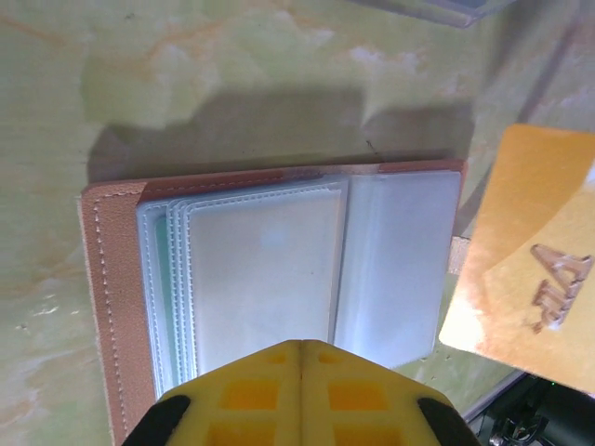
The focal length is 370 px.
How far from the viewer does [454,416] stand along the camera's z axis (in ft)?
0.191

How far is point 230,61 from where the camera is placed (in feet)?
0.330

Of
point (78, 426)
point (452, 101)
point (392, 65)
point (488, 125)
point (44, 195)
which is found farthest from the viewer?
point (488, 125)

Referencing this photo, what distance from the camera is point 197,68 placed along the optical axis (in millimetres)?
96

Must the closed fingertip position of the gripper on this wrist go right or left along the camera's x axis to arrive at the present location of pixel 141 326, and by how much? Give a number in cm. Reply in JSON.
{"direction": "left", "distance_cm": 4.5}

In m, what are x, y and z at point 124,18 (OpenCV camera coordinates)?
(-0.040, -0.047, 0.084)

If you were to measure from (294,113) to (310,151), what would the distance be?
0.049 ft

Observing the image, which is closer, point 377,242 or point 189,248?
point 189,248

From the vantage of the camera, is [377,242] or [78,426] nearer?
[78,426]

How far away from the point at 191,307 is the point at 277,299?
0.097 ft

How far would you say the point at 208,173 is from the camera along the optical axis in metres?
0.108

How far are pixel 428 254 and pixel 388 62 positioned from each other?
8.7 cm

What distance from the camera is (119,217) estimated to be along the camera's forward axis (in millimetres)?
92

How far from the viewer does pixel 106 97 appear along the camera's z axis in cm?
8.7

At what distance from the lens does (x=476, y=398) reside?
0.312 meters

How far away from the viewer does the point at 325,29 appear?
0.375 ft

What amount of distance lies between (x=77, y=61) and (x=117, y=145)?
0.066 ft

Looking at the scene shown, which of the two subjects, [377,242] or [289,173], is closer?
[289,173]

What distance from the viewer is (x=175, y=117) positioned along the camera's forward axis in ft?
0.319

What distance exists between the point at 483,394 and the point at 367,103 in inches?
11.96

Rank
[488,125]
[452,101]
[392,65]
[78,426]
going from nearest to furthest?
[78,426], [392,65], [452,101], [488,125]

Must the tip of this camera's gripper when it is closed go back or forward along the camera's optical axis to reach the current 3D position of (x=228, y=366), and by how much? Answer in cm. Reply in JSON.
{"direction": "back", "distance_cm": 1.9}

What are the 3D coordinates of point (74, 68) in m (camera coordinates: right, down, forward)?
(-0.050, -0.035, 0.081)

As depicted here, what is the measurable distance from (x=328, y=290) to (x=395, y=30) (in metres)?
0.097

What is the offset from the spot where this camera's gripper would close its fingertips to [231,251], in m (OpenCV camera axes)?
(-0.020, -0.021, 0.012)

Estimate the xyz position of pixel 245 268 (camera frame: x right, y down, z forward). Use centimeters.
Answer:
(-1.6, 1.4, 11.2)

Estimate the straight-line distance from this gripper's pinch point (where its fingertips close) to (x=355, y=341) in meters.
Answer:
0.068
